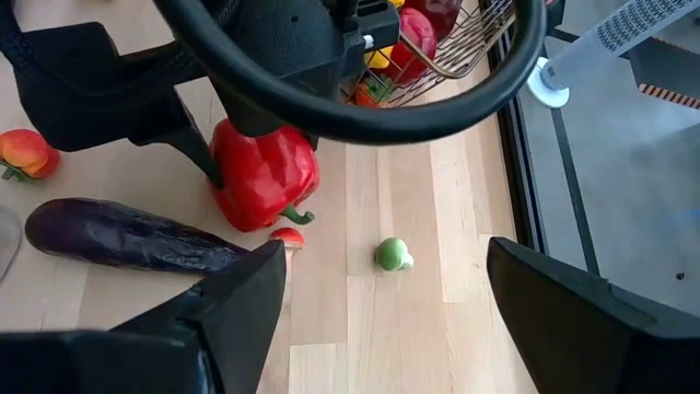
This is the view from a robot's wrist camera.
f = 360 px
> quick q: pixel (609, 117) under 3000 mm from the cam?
yes
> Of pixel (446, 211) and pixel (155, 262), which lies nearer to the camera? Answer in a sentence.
Pixel (155, 262) is nearer.
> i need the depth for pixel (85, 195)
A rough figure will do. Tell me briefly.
Maybe 256 mm.
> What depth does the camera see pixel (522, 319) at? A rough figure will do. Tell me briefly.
Somewhere near 88 mm.
